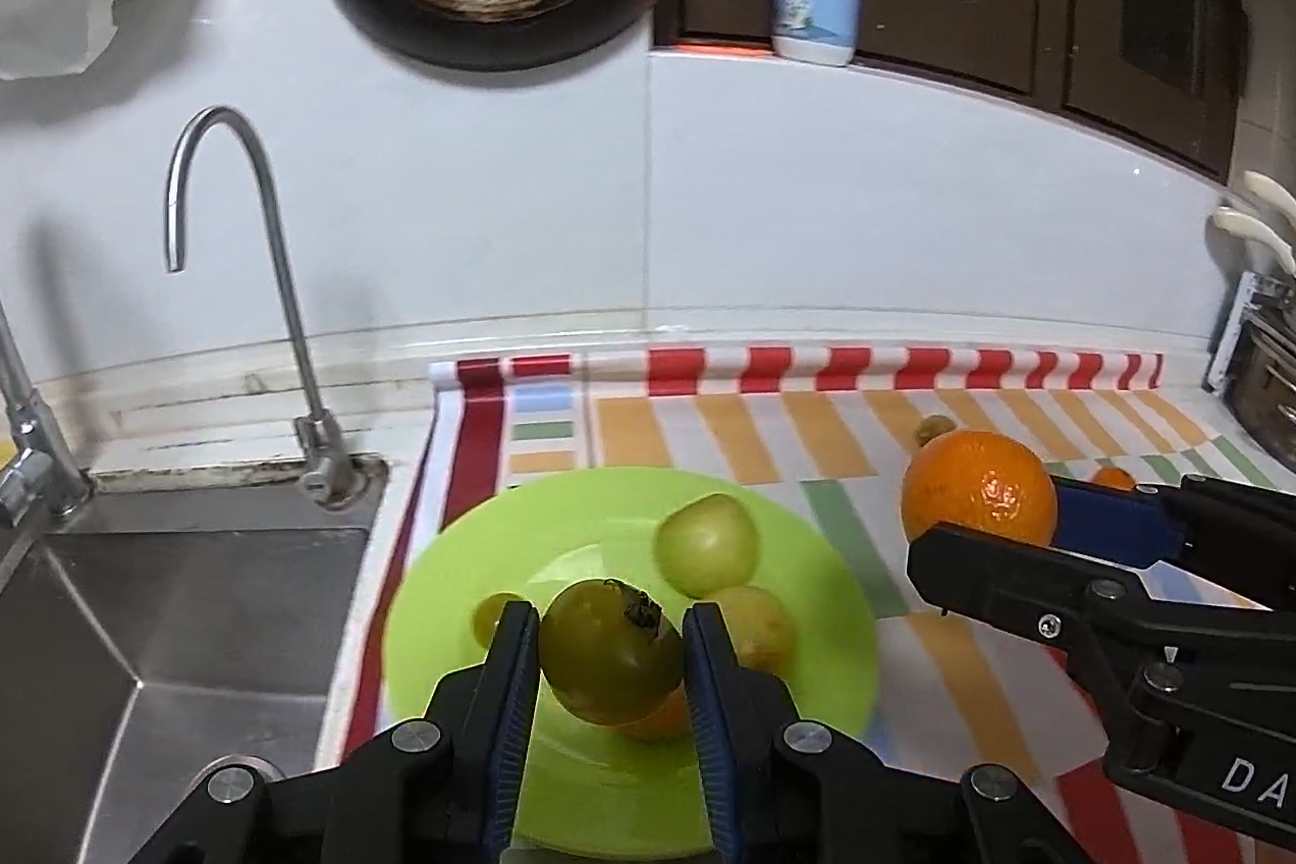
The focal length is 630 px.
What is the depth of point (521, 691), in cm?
9.6
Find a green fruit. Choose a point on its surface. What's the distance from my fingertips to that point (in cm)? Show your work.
Where the fingertips would meet: pixel (609, 624), depth ~ 13.1 cm
Green fruit: pixel (705, 548), depth ~ 27.7 cm
Ahead = object depth - fingertip depth = 27.7 - 13.1 = 14.6 cm
Right of the fingertips ~ 4.3 cm
Down from the fingertips ~ 0.4 cm
Straight-line distance = sqrt(ahead**2 + right**2 + down**2) = sqrt(14.6**2 + 4.3**2 + 0.4**2) = 15.2 cm
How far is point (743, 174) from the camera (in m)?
0.393
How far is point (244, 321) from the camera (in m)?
0.417
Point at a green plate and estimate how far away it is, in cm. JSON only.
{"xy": [597, 792], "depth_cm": 21.0}
